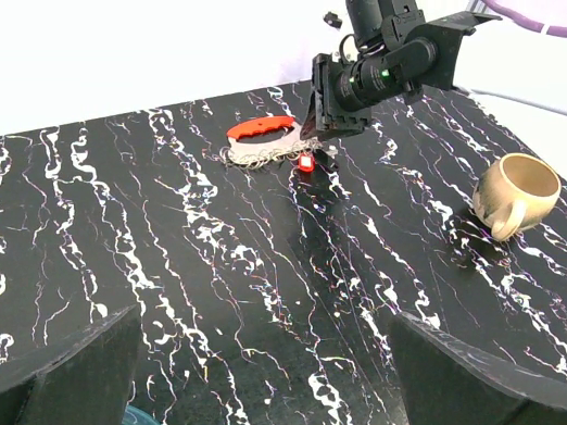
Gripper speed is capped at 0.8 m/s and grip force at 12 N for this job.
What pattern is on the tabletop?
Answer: White marble-like veins on black
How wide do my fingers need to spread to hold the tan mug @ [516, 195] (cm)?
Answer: 11.7
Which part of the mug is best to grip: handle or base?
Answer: Handle
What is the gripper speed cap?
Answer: The gripper speed is capped at 0.8 m/s.
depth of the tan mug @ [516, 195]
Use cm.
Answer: 55.0
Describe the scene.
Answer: A dark robot arm with a gripper reaches over a black, white-veined surface, close to an orange-handled item with a pale, fringed edge and a small red object. A tan mug stands on the right, and a bit of something blue shows at the bottom edge. Two dark gripper fingers frame the lower part of the view.
